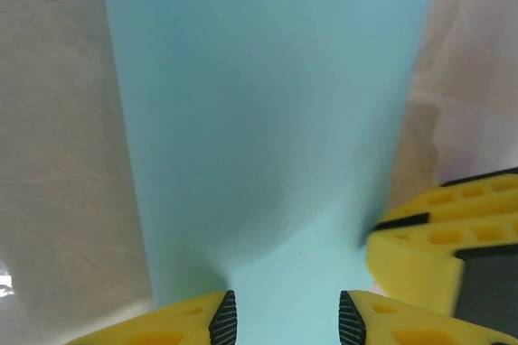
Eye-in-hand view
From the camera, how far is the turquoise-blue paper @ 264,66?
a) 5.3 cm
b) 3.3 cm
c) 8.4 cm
c
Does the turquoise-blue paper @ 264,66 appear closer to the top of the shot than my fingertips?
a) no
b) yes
b
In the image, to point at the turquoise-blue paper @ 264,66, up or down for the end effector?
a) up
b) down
a
